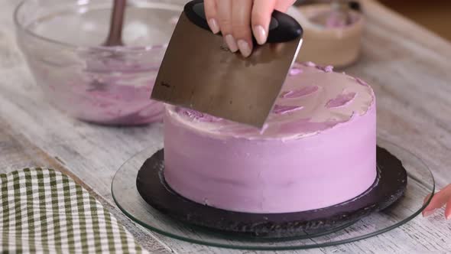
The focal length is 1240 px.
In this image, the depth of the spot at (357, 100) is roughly 46.2in.
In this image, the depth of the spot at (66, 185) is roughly 46.7in.
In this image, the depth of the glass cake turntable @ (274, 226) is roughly 43.8in.
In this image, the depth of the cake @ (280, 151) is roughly 43.6in.
